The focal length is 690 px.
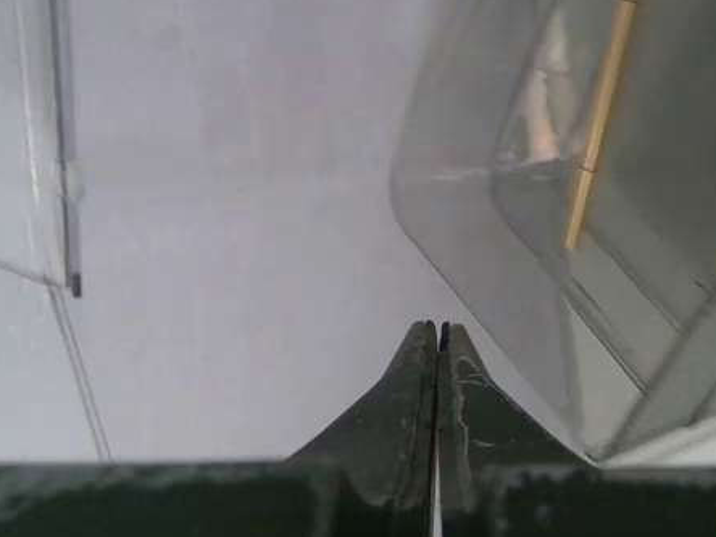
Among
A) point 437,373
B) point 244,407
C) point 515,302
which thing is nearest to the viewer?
point 437,373

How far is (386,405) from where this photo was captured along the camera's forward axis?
9.6cm

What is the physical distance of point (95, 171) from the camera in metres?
0.415

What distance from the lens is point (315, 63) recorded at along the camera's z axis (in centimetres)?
47.2

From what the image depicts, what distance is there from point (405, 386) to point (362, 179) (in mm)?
394

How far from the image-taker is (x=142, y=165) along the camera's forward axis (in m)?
0.426

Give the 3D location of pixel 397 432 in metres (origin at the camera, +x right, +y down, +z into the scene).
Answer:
(0.005, 0.020, 0.086)

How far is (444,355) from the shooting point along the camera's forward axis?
11.8cm

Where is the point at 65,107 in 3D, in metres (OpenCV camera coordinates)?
(-0.161, -0.090, 0.407)

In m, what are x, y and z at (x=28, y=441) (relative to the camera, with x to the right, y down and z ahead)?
(-0.177, 0.094, 0.403)

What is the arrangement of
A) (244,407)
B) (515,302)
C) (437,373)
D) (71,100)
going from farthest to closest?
(515,302) > (244,407) > (71,100) > (437,373)

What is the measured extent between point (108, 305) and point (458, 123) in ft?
0.910

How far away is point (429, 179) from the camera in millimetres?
515

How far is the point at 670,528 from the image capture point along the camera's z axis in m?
0.031

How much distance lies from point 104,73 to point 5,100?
0.053 m

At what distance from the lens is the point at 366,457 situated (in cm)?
7.8

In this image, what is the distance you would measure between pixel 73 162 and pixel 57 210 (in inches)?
1.12

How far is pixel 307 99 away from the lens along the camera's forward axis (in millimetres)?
471

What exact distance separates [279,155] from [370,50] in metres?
0.103

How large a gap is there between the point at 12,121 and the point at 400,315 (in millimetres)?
269

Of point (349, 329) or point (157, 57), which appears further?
point (349, 329)

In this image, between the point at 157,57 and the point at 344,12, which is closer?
the point at 157,57

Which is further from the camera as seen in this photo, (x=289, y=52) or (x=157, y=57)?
(x=289, y=52)
